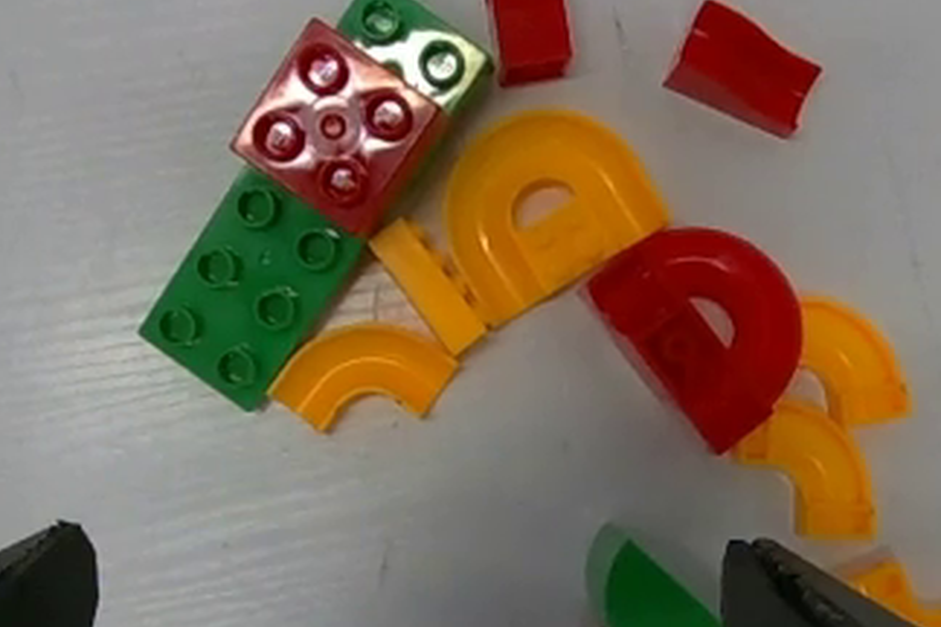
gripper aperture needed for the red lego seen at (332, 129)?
3.3 centimetres.
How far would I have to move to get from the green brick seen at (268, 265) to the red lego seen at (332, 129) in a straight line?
3.6 centimetres.
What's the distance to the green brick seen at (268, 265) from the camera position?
25.1 centimetres.
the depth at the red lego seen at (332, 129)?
23.0 centimetres.
